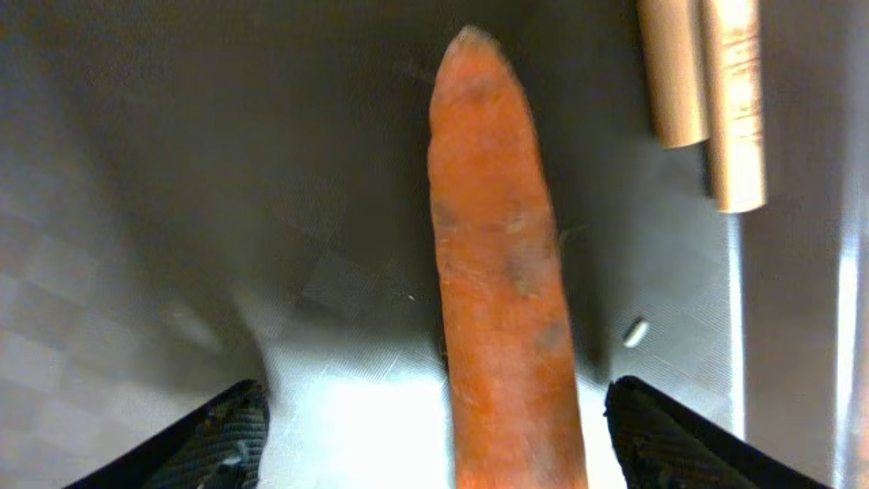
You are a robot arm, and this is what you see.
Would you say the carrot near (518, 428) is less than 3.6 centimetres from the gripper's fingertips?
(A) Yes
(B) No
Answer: A
